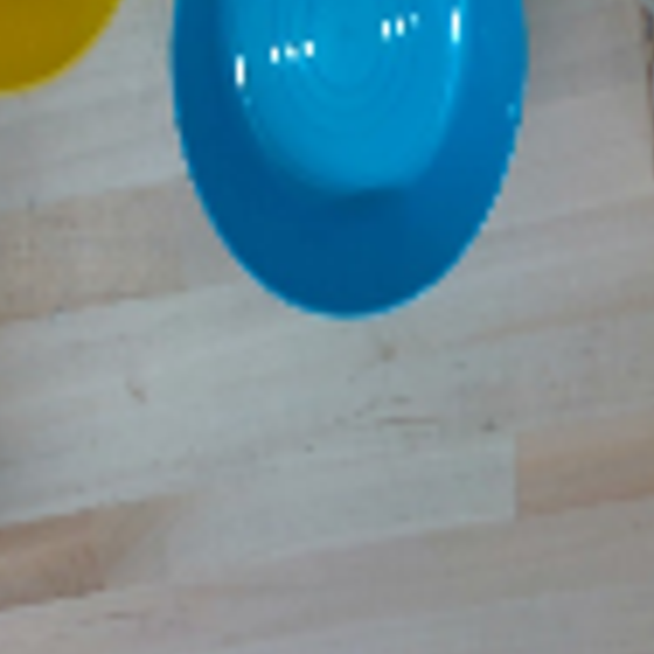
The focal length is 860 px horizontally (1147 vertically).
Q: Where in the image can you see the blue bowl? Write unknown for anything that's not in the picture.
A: (x=344, y=93)
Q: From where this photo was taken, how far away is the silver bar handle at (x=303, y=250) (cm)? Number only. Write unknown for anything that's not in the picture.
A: unknown
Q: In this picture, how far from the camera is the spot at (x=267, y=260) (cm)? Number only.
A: 31.4
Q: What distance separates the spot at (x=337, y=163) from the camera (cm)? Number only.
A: 33.8
